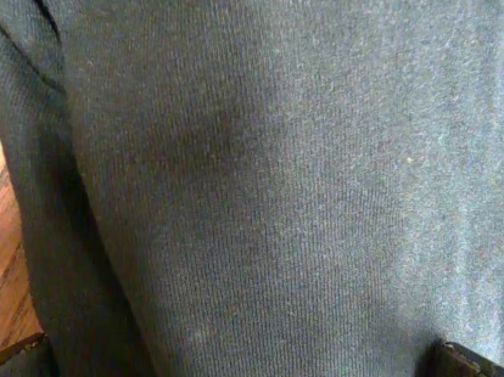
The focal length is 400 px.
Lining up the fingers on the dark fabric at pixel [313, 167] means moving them 0.5 in right and 2.0 in up.
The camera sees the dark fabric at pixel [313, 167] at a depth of 2.6 in.
